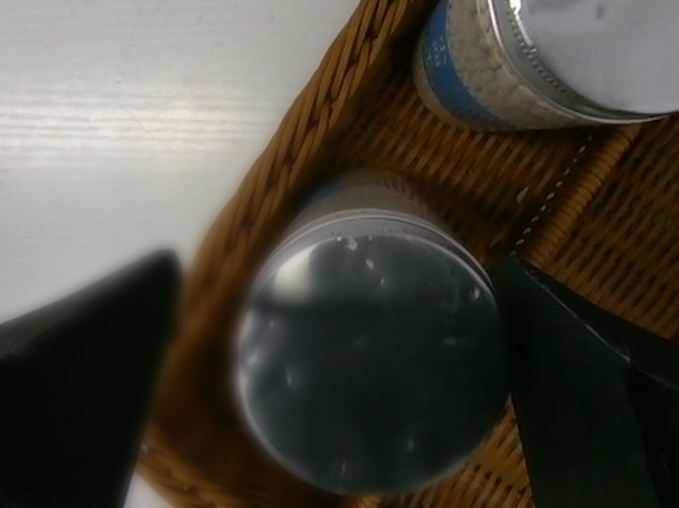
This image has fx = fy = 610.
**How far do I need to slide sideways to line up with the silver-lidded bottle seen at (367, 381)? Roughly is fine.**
right by 8 mm

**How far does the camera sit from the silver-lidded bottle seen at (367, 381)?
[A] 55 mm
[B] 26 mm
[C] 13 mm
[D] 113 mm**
D

